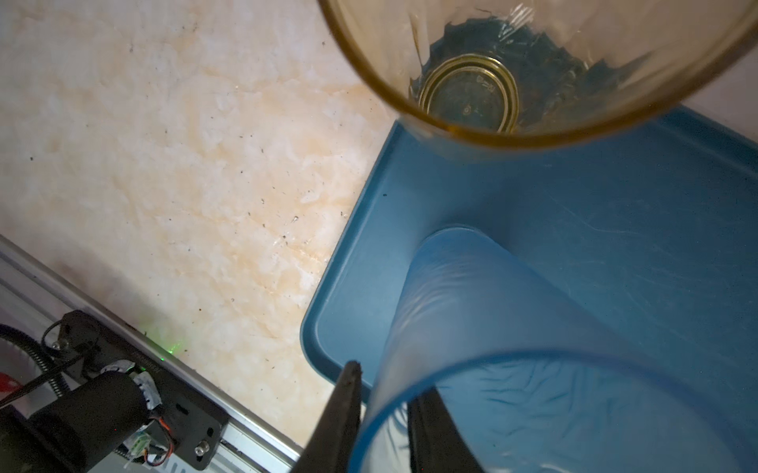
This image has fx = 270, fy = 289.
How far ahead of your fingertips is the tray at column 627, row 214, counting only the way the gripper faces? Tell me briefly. 3.7 inches along the approach axis.
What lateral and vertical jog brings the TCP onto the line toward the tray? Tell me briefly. Slide 6.1 inches to the right and 0.9 inches up.
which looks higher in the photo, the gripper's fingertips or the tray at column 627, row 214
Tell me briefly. The tray at column 627, row 214 is higher in the photo.
